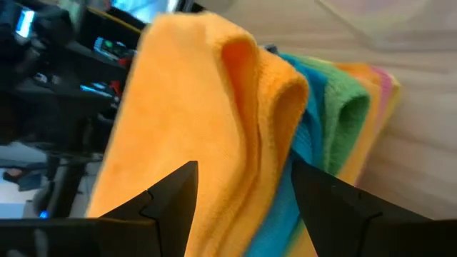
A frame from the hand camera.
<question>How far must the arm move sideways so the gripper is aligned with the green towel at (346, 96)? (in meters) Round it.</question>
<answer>Something like 0.04 meters to the right.</answer>
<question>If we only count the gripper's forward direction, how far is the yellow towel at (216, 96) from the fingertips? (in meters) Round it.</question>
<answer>0.03 meters.</answer>
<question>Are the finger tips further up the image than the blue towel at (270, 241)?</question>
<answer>Yes.</answer>
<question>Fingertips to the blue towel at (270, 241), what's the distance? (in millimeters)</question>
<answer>43 millimeters away.</answer>
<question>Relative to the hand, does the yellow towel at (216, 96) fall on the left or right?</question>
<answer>Left, I think.</answer>
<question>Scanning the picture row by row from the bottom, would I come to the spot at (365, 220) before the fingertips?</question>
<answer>Yes.</answer>
